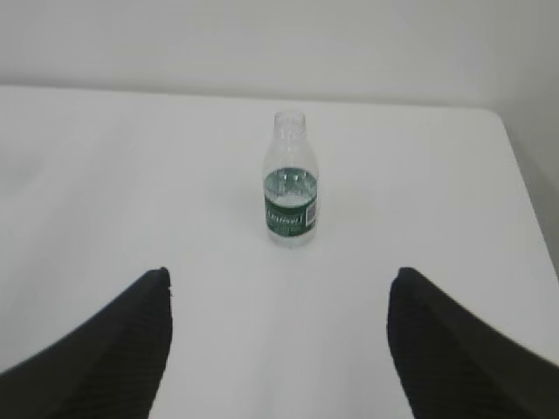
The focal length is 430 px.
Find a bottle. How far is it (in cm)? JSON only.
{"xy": [290, 172], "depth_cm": 41.7}
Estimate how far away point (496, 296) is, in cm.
44.5
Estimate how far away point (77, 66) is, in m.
0.756
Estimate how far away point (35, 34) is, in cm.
71.7
